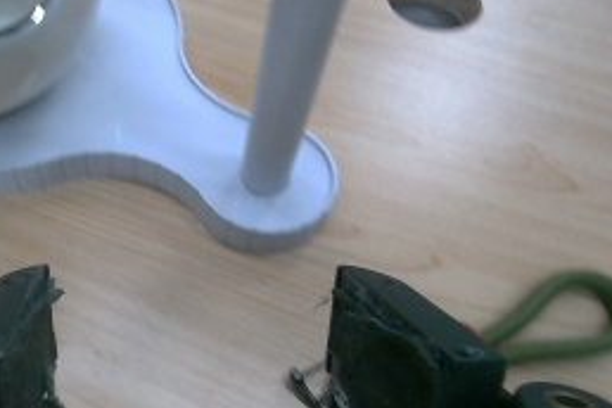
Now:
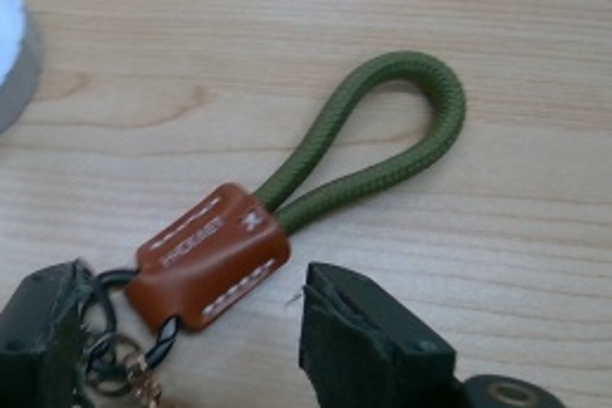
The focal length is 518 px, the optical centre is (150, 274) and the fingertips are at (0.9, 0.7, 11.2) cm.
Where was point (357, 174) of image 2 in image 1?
[545, 341]
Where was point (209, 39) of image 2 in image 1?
[447, 228]
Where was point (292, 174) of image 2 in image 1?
[505, 329]
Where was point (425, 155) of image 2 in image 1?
[608, 343]
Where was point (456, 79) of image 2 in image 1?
out of view
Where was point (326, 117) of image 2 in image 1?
[532, 301]
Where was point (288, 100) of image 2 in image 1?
[498, 281]
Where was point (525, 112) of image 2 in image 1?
out of view
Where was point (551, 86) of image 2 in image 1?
out of view
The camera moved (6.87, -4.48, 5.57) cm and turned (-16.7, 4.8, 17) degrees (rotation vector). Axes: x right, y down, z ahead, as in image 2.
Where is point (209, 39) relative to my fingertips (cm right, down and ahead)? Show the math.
Match in image 1: (447, 228)
Lens distortion: small
With the camera's turn undone = (447, 228) rotated by (16.7, -4.8, -17) degrees = (367, -11)
Disparity in x = 367 - 209 = 158 px
Pixels from centre = 367 - 150 = 217 px
Depth = (focal length × move right - pixels from centre × move ahead) / disparity = (518 × 6.87 - 217 × 5.57) / 158 = (3558.66 - 1208.69) / 158 = 2349.97 / 158 = 14.9 cm
Right of the camera = (x - centre x) × depth / focal length = (209 - 150) × 14.9 / 518 = 1.7 cm
Down from the camera = (y - centre y) × depth / focal length = (39 - 274) × 14.9 / 518 = -6.8 cm
Offset = (right, down, depth) - fingertips = (1.7, -6.8, 14.9) - (0.9, 0.7, 11.2) = (0.8, -7.5, 3.7) cm
Between the fingers? no
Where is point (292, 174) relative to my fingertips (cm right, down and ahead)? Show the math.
Match in image 1: (505, 329)
Lens distortion: small
With the camera's turn undone = (505, 329) rotated by (16.7, -4.8, -17) degrees = (436, 80)
Disparity in x = 436 - 292 = 144 px
Pixels from centre = 436 - 150 = 286 px
Depth = (focal length × move right - pixels from centre × move ahead) / disparity = (518 × 6.87 - 286 × 5.57) / 144 = (3558.66 - 1593.02) / 144 = 1965.64 / 144 = 13.7 cm
Right of the camera = (x - centre x) × depth / focal length = (292 - 150) × 13.7 / 518 = 3.8 cm
Down from the camera = (y - centre y) × depth / focal length = (174 - 274) × 13.7 / 518 = -2.6 cm
Offset = (right, down, depth) - fingertips = (3.8, -2.6, 13.7) - (0.9, 0.7, 11.2) = (2.9, -3.3, 2.5) cm
Between the fingers? no
